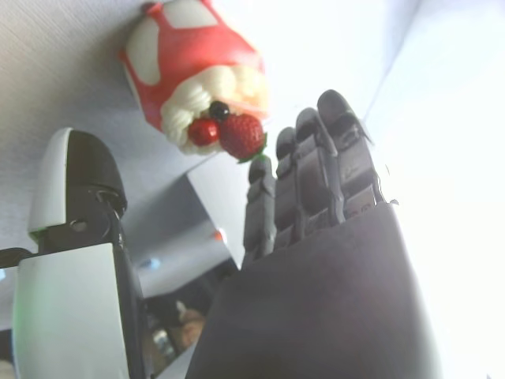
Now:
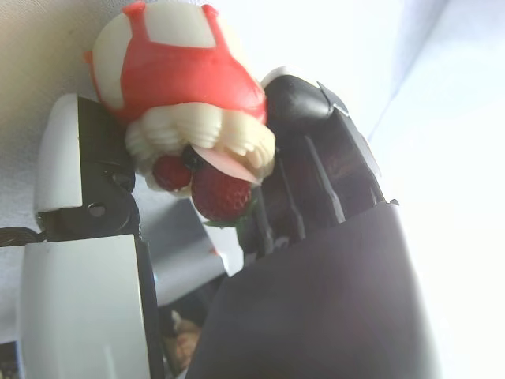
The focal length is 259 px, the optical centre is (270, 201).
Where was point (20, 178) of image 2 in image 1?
[28, 150]
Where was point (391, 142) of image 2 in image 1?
[386, 120]
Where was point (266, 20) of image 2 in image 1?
out of view
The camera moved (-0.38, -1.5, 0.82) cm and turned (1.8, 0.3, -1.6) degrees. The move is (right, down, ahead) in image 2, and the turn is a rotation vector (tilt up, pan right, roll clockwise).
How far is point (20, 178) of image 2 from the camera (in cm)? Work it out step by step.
Match in image 1: (28, 150)
Lens distortion: small
Corrected for the turn = (28, 150) rotated by (-1.8, -0.3, 1.6) degrees = (28, 151)
Parallax in y = 151 - 178 = -27 px
Pixels from centre = 151 - 201 = -50 px
Depth = (focal length * move down - pixels from centre * move ahead) / parallax = (259 * (-1.5) - (-50) * 0.82) / (-27) = (-388.5 - (-41)) / (-27) = -347.5 / (-27) = 12.9 cm
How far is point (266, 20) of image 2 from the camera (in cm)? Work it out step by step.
Match in image 1: out of view, so can't triangulate
Estimated depth ~ 13.1 cm
